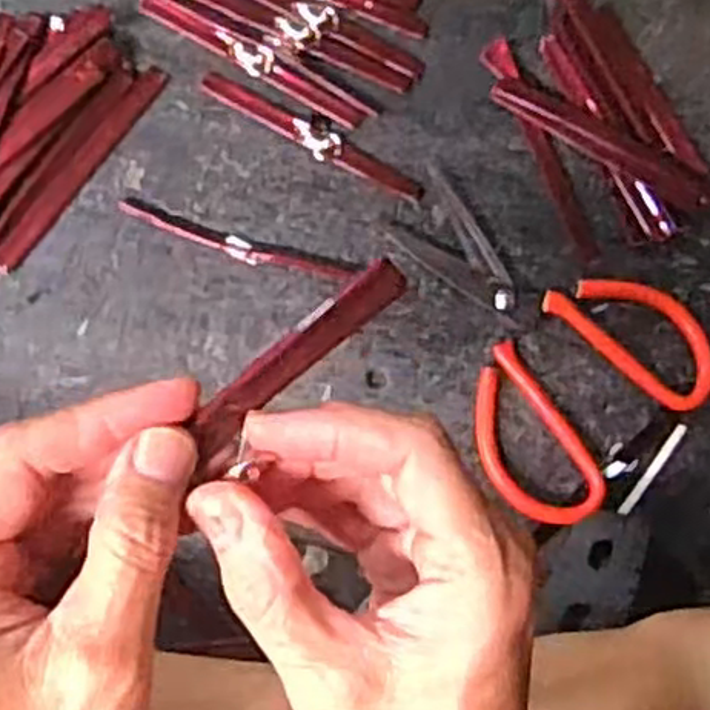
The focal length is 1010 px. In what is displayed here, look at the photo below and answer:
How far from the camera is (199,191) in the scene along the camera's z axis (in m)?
0.586

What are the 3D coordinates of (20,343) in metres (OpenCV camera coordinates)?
(-0.182, -0.006, 0.563)

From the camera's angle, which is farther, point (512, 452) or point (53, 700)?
point (512, 452)

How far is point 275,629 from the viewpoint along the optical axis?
0.266 meters

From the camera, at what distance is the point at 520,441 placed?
582mm

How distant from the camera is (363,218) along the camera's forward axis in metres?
0.593

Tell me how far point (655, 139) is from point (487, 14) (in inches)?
4.99

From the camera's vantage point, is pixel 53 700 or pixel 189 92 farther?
pixel 189 92

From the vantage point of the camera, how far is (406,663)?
269 mm

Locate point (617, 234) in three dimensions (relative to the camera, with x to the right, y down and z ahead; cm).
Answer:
(15.8, -7.2, 59.6)

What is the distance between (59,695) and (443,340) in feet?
1.218

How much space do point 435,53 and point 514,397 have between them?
213 mm

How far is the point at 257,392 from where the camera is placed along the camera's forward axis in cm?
28.3

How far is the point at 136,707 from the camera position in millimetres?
254

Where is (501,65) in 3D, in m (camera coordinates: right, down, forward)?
(0.090, -0.175, 0.608)

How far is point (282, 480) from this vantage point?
0.290 m

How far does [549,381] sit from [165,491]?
36.0 cm

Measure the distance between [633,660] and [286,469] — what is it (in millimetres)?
244

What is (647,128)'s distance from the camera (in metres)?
0.601

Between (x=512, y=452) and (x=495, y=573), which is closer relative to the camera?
(x=495, y=573)

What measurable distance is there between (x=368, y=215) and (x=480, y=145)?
0.082 meters
